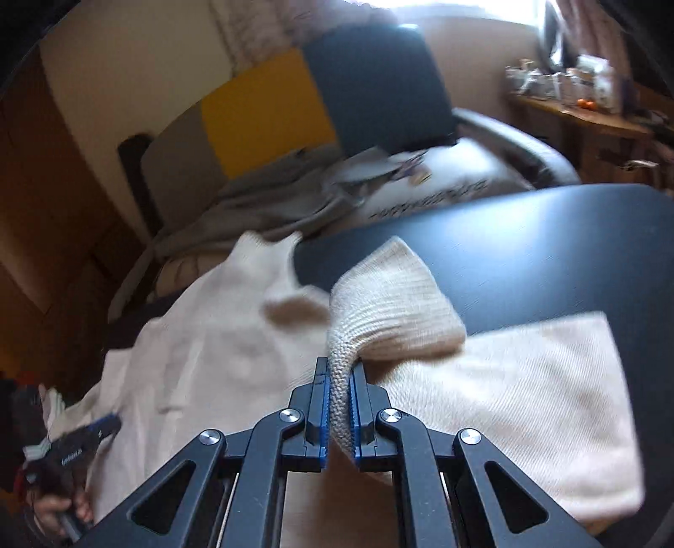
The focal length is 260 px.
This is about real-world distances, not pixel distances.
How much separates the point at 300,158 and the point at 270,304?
1.859 feet

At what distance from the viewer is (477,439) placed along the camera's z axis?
0.06m

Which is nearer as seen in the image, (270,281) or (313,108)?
(270,281)

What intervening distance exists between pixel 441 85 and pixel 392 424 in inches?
34.32

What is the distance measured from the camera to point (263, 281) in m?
0.25

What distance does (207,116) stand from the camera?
638 mm

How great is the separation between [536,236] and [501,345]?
0.12 m

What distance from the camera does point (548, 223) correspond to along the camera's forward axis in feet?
0.62

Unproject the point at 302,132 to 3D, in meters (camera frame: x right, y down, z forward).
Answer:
(-0.101, -0.474, 0.653)

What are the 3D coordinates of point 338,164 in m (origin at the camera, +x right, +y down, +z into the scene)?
(0.004, -0.335, 0.616)

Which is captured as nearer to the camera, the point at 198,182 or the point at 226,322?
the point at 226,322

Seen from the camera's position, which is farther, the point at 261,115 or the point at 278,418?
the point at 261,115

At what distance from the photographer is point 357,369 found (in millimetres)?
109

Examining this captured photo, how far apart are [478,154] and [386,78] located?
363 mm

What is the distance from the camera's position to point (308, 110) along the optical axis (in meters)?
0.62

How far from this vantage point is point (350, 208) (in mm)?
506

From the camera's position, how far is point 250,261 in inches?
11.04

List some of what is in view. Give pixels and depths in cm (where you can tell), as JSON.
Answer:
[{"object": "crumpled grey garment", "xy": [261, 197], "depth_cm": 63.8}, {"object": "ribbed cream cuff", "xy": [396, 304]}, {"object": "dark table", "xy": [526, 244], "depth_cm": 18.5}]
